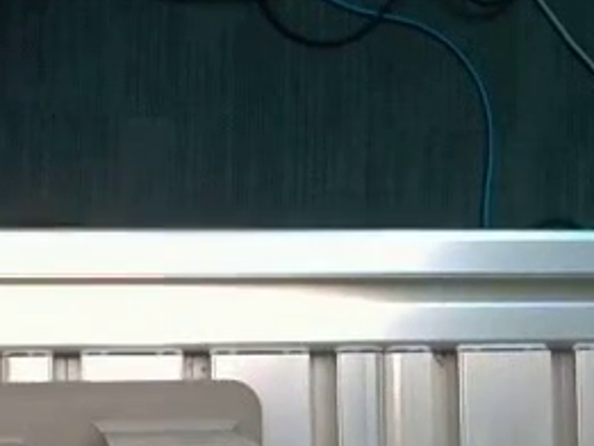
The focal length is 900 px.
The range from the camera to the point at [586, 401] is 30.7 centimetres.
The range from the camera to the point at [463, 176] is 121.5 centimetres.
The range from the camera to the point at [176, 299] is 27.7 centimetres.
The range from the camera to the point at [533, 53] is 125.7 centimetres.
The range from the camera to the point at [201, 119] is 113.8 centimetres.
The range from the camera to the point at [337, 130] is 118.1 centimetres.
